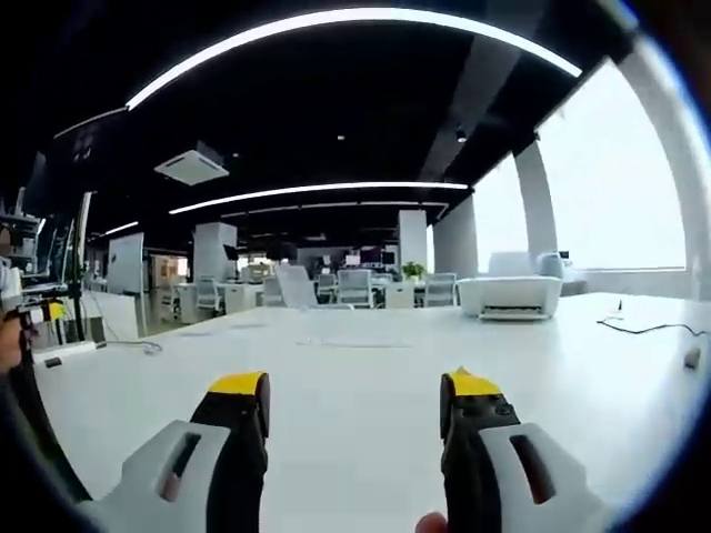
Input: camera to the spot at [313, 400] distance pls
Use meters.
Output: 0.291 meters
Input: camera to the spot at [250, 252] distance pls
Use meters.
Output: 5.623 meters
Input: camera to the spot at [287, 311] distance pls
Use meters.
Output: 1.086 meters
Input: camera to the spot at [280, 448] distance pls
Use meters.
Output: 0.178 meters
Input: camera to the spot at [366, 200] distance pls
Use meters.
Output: 5.118 meters
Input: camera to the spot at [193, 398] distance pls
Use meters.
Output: 0.241 meters
